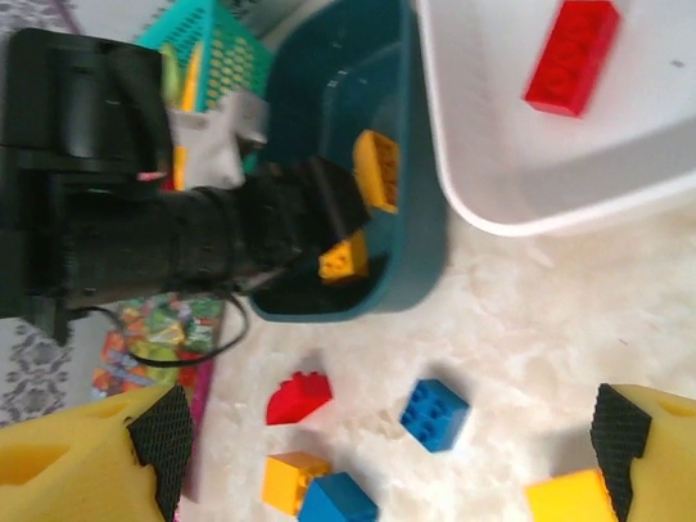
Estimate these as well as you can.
<question>Suppose the right side of the image were blacked out. Would the red brick at 572,55 be hidden?</question>
<answer>Yes</answer>
<question>Suppose the robot wants the red brick at 572,55 dead centre in its view. Should it rotate the camera right or left?</question>
<answer>Right</answer>
<question>Trimming the image upward from its lower edge, which of the blue brick at 435,410 or the red brick at 572,55 is the first to be trimmed off?</question>
<answer>The blue brick</answer>
